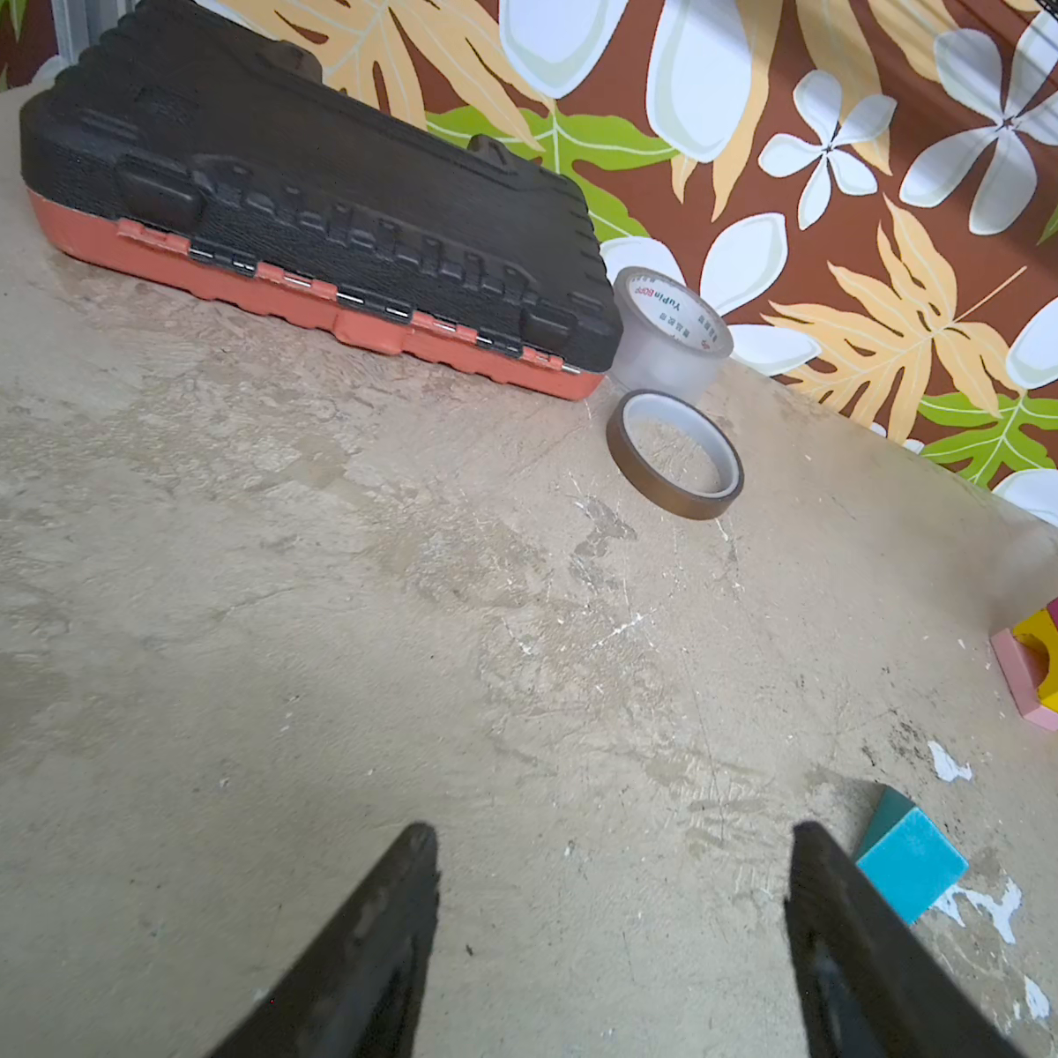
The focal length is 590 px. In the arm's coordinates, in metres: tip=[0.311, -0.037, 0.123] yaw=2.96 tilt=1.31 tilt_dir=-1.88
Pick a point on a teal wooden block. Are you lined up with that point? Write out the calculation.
Teal wooden block: pixel (912, 860)
Going straight down, the gripper lands at: (426, 1007)
Error right in the image ≈ 0.187 m
Error up in the image ≈ 0.055 m
Image right, in the arm's axes = (cos(yaw), sin(yaw)) = (cos(2.96), sin(2.96)) = (-0.984, 0.181)
Image up, in the arm's axes = (-sin(yaw), cos(yaw)) = (-0.181, -0.984)
Move = error right × image right + error up × image up = 0.187 × (-0.984, 0.181) + 0.055 × (-0.181, -0.984) = (-0.194, -0.020) m
Goal = tip + move = (0.311, -0.037) + (-0.194, -0.020) = (0.117, -0.057) m
Distance to move = √((-0.194)² + (-0.020)²) = 0.195 m
Lined up (within 0.02 m)? 0.195 ≥ 0.02, so no
